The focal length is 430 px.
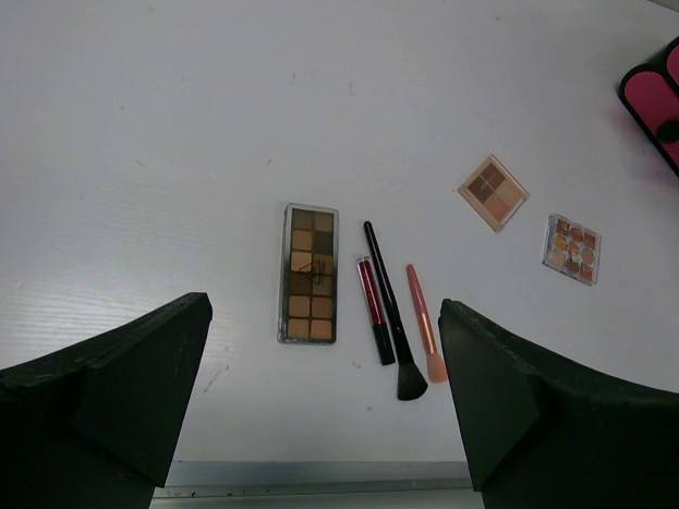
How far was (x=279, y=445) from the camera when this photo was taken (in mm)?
355

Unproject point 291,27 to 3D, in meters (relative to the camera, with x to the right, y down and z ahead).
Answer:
(-0.053, -0.249, 0.469)

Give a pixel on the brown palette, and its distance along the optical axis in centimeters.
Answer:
(308,273), 39.6 centimeters

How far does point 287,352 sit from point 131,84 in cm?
28.7

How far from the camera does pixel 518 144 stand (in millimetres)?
525

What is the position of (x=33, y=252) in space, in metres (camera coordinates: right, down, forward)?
(-0.243, -0.002, 0.336)

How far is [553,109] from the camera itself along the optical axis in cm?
56.1

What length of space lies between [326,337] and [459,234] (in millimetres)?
188

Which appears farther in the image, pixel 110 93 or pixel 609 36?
pixel 609 36

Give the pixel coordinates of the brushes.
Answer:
(391, 314)

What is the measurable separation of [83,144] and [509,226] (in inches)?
17.23

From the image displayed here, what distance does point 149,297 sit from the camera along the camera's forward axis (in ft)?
1.161

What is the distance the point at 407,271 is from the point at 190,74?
11.37 inches

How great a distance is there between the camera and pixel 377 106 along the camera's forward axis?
18.69 inches

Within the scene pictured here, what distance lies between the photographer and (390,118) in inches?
18.75

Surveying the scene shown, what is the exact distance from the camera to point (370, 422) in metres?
0.383

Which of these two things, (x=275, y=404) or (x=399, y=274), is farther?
(x=399, y=274)

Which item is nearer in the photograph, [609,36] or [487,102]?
[487,102]

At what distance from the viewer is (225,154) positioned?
0.406 metres
